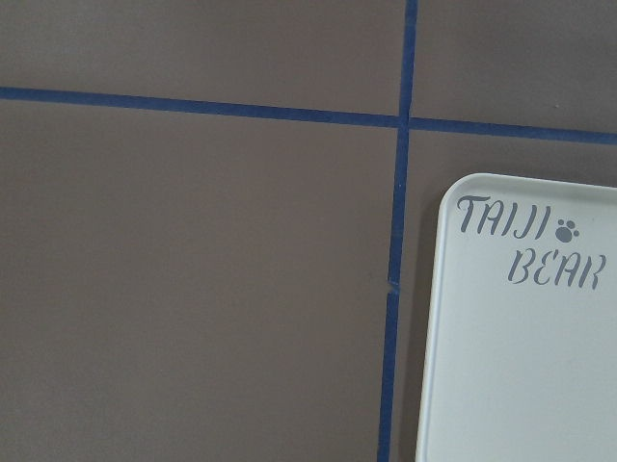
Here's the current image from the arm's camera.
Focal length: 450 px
measured depth of the surface at <446, 150> - 37.1 centimetres
estimated depth of the surface at <524, 82> - 37.4 centimetres
the surface at <491, 65> distance from lens - 37.3 centimetres
Distance (the surface at <491, 65>, the surface at <160, 98>) - 27.4 centimetres
the surface at <109, 374>–the surface at <450, 314> distance - 28.0 centimetres
